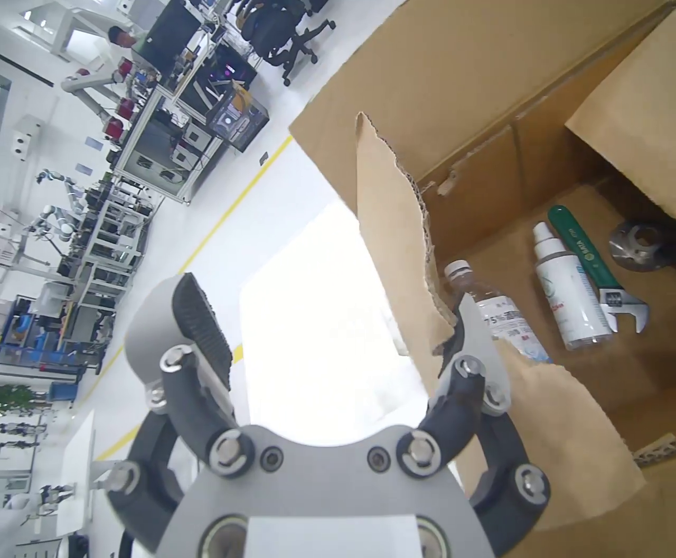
How far away does the spot at pixel (60, 310) sit from the point where this was shot? Use meters. Just the number.
4.22
What's the length of the vector from the spot at pixel (105, 223) to the white spray bottle at (566, 300)? Use meters. Just the number.
5.92
How much distance separates the camera from the white spray bottle at (566, 300)? Use meters. Just the number.
0.24
The green-handled wrench at (587, 258) to the spot at pixel (322, 197), how far? Use meters. Just the number.
1.47
I need to know: is the green-handled wrench at (587, 258) over 0.4m from the camera?
no
What's the distance from my viewpoint to the spot at pixel (161, 131)? Use meters. Just the number.
2.96
Which of these is closer to the viewer: the spot at pixel (322, 197) or the spot at pixel (142, 286)?
spot at pixel (322, 197)
How far apart, point to point, are the spot at pixel (142, 286) and the spot at pixel (97, 407)? Use meters. Just the number.
2.00
